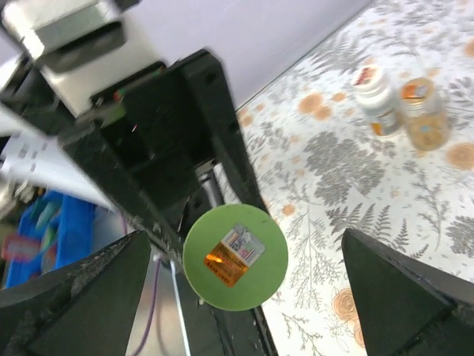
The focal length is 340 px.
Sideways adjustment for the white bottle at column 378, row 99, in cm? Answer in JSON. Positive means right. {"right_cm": 17.0}
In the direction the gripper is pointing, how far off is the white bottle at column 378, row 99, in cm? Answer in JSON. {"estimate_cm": 29.6}
